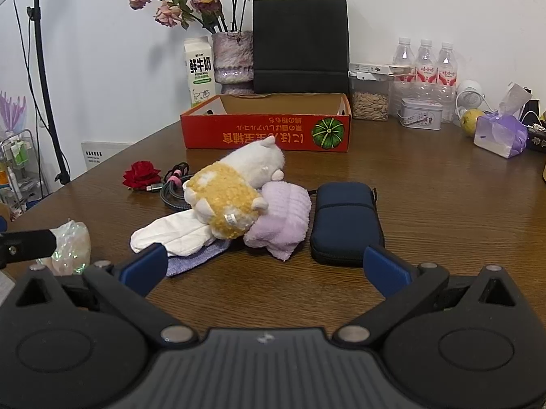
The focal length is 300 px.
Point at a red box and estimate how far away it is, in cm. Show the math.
Location: (305, 121)
Endpoints: (180, 120), (350, 123)
Size in pixels = √((350 − 180)² + (123 − 120)²) = 170 px
Physical size ≈ 32.4 cm
Depth = focal length × physical size ÷ size in pixels = 300 × 32.4 ÷ 170 = 57.2 cm
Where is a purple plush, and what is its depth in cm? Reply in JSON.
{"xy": [280, 229], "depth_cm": 27.5}
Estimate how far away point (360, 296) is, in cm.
23.9
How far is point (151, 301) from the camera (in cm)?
24.2
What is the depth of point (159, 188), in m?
0.432
